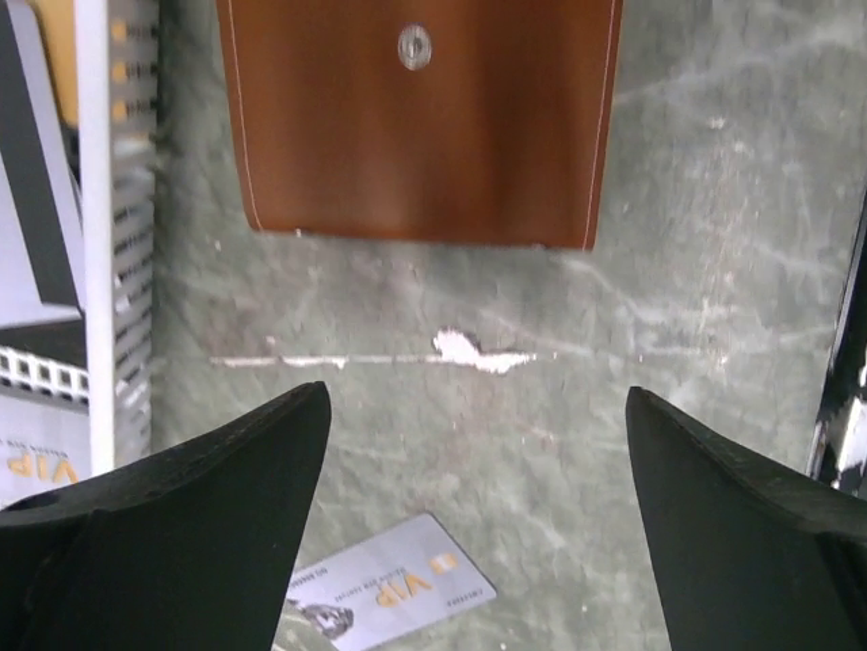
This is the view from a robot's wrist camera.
Question: If the photo were rotated 90 degrees clockwise, which would be further right: the grey-white card at <394, 583> or the wallet?
Answer: the wallet

Question: If the photo were read like a map with north at the top, which of the wallet or the grey-white card at <394, 583> would be further south?
Answer: the grey-white card

Question: When painting this scene from back to front, would the grey-white card at <394, 583> be painted after the wallet?
Answer: no

Question: Moving straight at a fixed speed, which of the grey-white card at <394, 583> or the wallet would take the camera fewer seconds to touch?
Answer: the wallet

